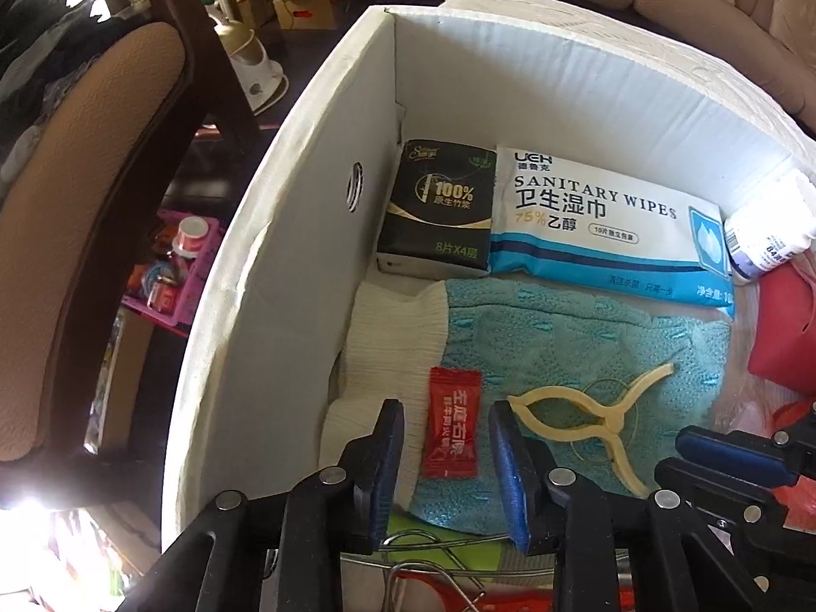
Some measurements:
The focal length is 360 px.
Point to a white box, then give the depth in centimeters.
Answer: (315, 175), 9.7 centimetres
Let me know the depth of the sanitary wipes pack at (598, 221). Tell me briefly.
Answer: From the lens, the sanitary wipes pack at (598, 221) is about 17.0 centimetres away.
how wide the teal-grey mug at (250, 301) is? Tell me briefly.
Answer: I don't see the teal-grey mug anywhere in the frame.
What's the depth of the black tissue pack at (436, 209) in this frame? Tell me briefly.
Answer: The depth of the black tissue pack at (436, 209) is 16.4 centimetres.
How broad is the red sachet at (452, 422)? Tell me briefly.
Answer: From the image, the width of the red sachet at (452, 422) is estimated at 2.1 centimetres.
